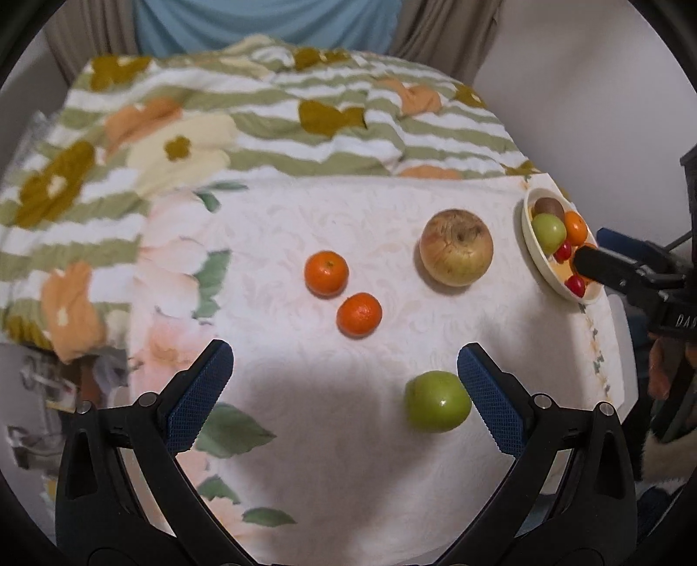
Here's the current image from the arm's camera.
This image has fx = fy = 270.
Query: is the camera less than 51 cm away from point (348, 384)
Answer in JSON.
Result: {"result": true}
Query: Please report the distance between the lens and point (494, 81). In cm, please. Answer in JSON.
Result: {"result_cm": 91.4}
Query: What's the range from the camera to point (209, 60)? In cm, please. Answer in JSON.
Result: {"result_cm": 56.4}
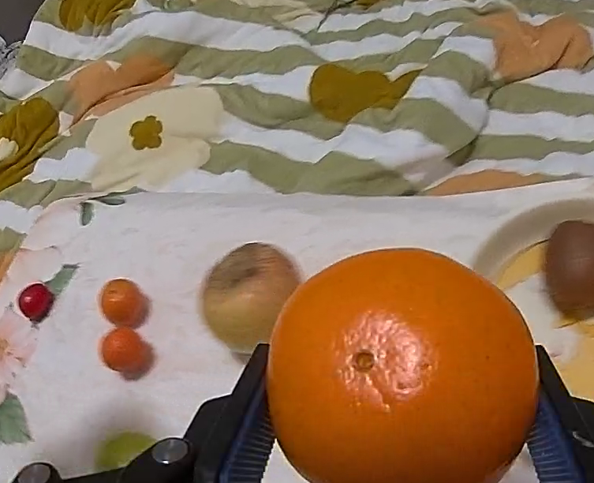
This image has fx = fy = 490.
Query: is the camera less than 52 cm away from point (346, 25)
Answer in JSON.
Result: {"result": false}
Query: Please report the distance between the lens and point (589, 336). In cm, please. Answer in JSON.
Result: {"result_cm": 26.8}
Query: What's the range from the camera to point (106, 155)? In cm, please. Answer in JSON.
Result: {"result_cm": 82.3}
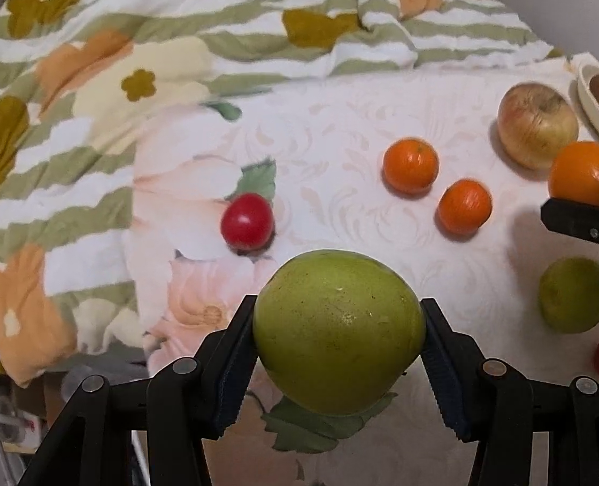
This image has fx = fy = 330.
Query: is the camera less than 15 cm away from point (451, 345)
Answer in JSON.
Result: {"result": true}
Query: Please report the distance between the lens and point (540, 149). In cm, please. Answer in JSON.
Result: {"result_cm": 18.7}
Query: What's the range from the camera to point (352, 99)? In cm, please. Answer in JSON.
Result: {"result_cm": 25.2}
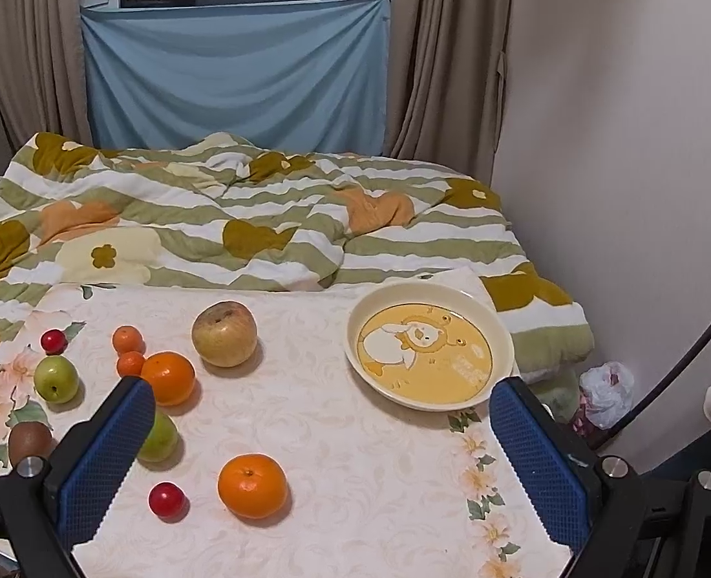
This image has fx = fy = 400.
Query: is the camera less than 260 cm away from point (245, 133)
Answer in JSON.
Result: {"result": true}
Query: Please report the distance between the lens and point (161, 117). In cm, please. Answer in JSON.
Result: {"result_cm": 145.5}
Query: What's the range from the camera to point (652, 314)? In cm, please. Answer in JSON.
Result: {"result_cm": 68.6}
